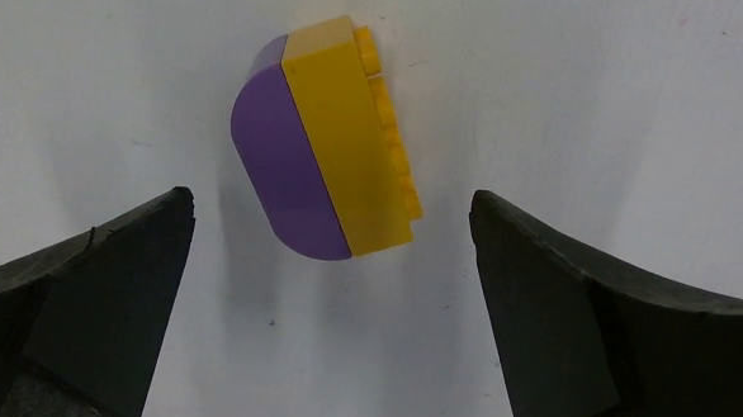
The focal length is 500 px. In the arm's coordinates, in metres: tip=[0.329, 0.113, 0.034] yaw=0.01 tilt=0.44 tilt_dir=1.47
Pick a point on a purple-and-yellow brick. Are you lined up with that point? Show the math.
Purple-and-yellow brick: pixel (322, 145)
Spot straight below the gripper: (329, 200)
Gap right in the image: about -0.002 m
Gap up in the image: about 0.021 m
Image right, in the arm's axes = (cos(yaw), sin(yaw)) = (cos(0.01), sin(0.01)) = (1.000, 0.010)
Image up, in the arm's axes = (-sin(yaw), cos(yaw)) = (-0.010, 1.000)
Move = gap right * image right + gap up * image up = -0.002 * (1.000, 0.010) + 0.021 * (-0.010, 1.000) = (-0.002, 0.021) m
New position = tip + move = (0.329, 0.113) + (-0.002, 0.021) = (0.327, 0.134) m
Distance to move = sqrt((-0.002)^2 + 0.021^2) = 0.021 m
Lined up (within 0.02 m)? 0.021 >= 0.02, so no
